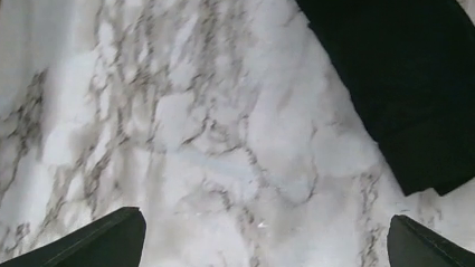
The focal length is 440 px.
Prompt: Going sideways, which direction moves the gripper away from the black cloth at pixel (431, 96): right or left?
Response: left

Prompt: Would 10 in of travel straight ahead put the fingertips short of the black cloth at pixel (431, 96)? True or false?
Response: false

